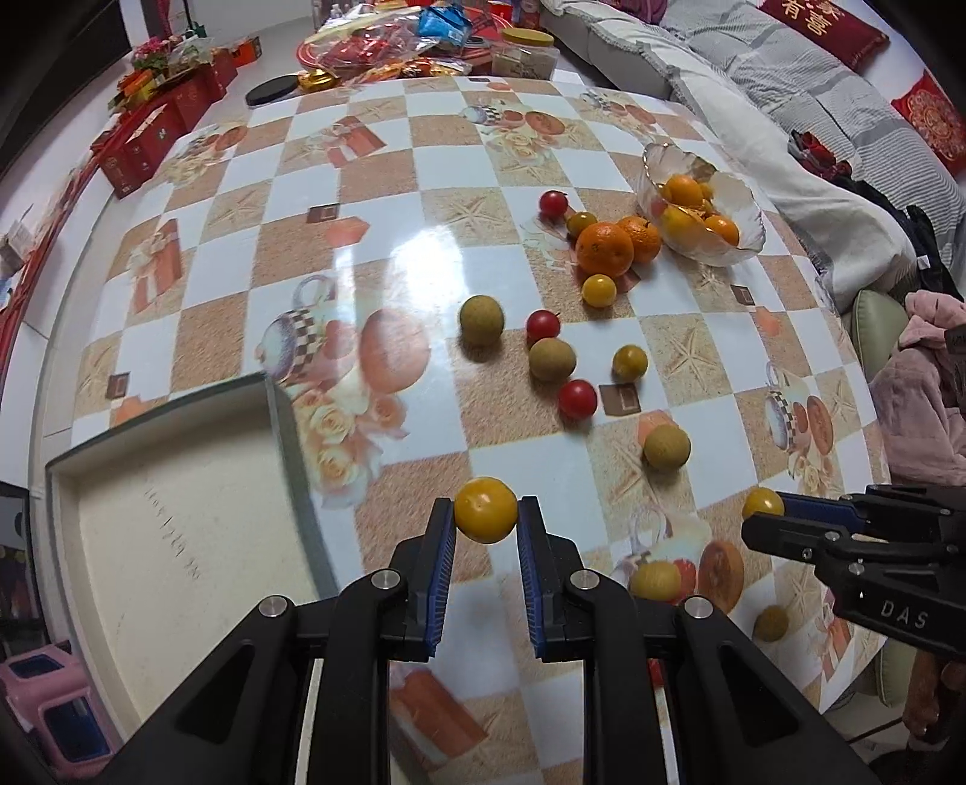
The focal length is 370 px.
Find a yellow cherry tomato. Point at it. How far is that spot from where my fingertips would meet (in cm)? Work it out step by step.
Where the fingertips would meet: at (486, 509), depth ~ 13.1 cm
Yellow cherry tomato: at (484, 520), depth ~ 11.1 cm
Forward = object depth - fingertip depth = 11.1 - 13.1 = -2.0 cm
Right of the fingertips ~ -0.1 cm
Down from the fingertips ~ -0.2 cm
Straight-line distance = sqrt(forward**2 + right**2 + down**2) = sqrt((-2.0)**2 + (-0.1)**2 + (-0.2)**2) = 2.0 cm
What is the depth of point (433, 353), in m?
0.206
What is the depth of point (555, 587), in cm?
7.7
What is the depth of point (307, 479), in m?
0.175
